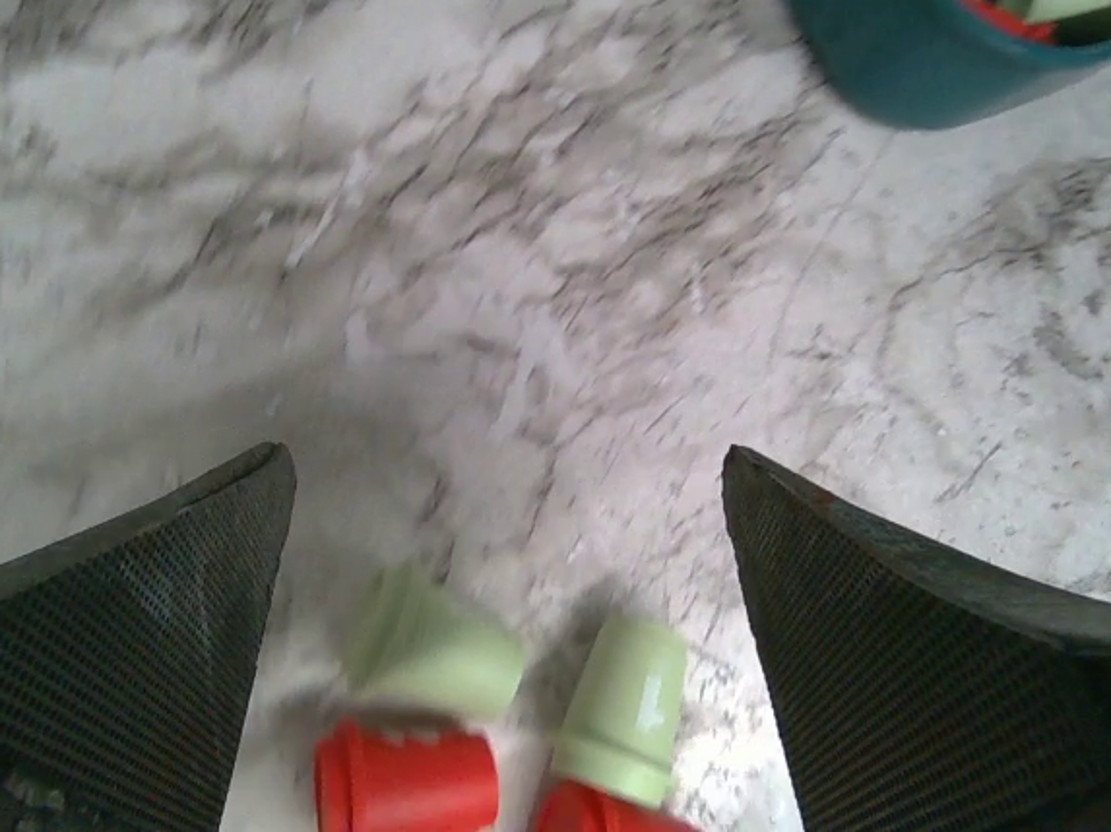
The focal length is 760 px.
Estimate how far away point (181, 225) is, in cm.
23.2
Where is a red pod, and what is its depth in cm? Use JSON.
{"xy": [382, 782], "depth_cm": 17.9}
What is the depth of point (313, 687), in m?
0.21
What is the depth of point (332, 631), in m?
0.21
